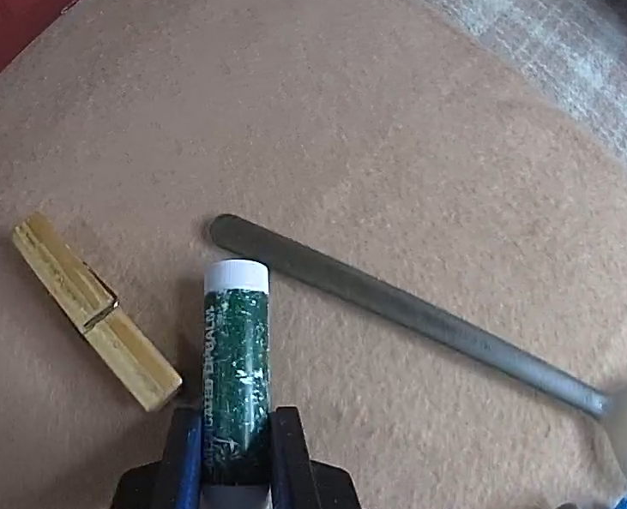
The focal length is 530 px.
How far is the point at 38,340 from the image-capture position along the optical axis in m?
0.12

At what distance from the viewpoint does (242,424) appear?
0.348ft

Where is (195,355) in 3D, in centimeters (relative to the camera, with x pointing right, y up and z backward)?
(-2.9, -2.5, -12.9)

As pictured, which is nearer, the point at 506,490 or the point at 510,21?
the point at 506,490

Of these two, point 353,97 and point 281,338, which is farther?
point 353,97

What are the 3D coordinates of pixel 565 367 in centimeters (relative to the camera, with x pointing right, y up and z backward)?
(7.4, -3.1, -14.0)

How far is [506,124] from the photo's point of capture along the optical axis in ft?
0.54

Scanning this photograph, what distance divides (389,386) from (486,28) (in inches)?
5.42

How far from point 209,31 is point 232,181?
59mm

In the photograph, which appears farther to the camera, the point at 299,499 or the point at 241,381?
the point at 241,381

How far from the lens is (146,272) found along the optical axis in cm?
13.4

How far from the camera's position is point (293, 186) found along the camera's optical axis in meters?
0.15

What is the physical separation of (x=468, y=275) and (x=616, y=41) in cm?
14.5

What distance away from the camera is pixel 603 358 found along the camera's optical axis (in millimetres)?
142

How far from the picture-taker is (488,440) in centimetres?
13.0

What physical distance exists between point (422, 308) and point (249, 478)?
6.4cm

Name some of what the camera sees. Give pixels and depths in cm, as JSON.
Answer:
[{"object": "green lip balm tube", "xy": [236, 370], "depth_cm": 11.1}]

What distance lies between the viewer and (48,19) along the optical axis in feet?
0.51
